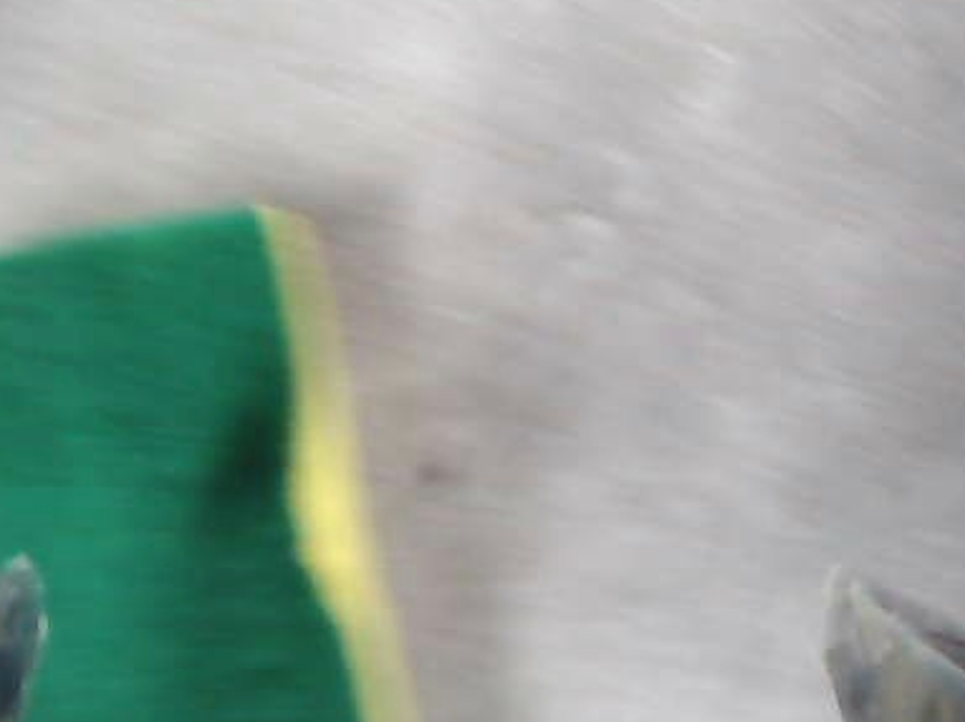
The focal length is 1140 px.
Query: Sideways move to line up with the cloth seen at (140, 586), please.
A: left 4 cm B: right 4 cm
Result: A: left 4 cm
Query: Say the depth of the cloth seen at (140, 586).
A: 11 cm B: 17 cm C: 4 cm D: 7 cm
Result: B: 17 cm
